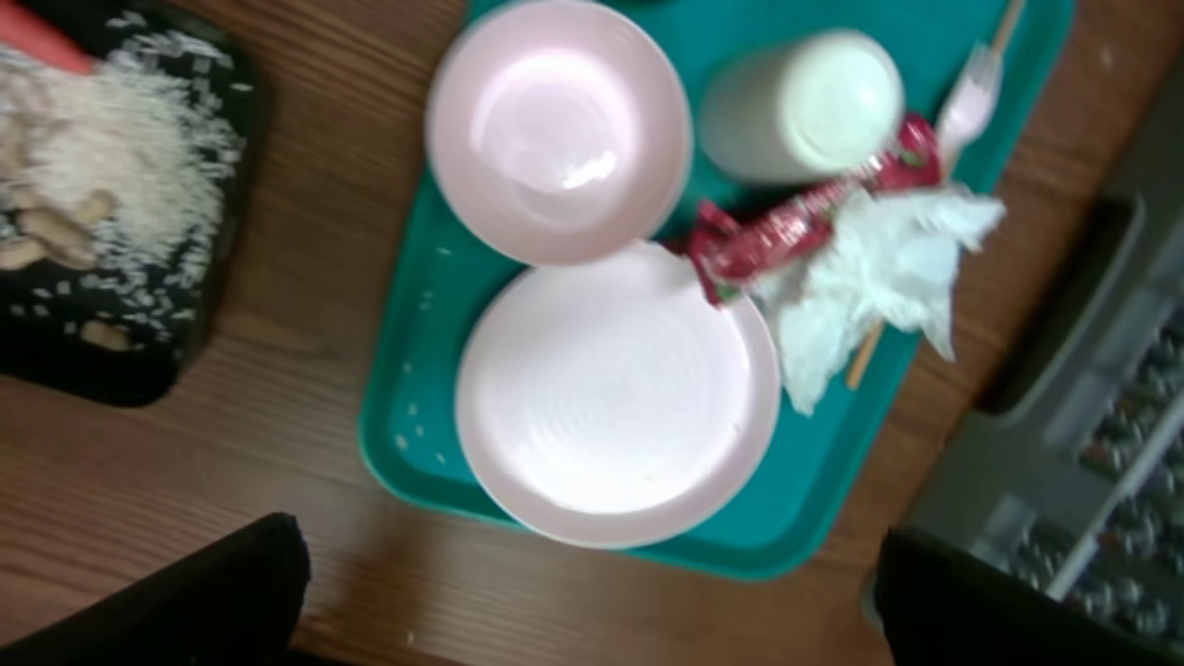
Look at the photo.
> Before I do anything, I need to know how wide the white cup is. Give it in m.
I'd estimate 0.057 m.
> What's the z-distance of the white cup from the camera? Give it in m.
About 0.248 m from the camera.
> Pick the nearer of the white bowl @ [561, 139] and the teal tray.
The white bowl, it seems.
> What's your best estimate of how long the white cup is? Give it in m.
It's 0.097 m long.
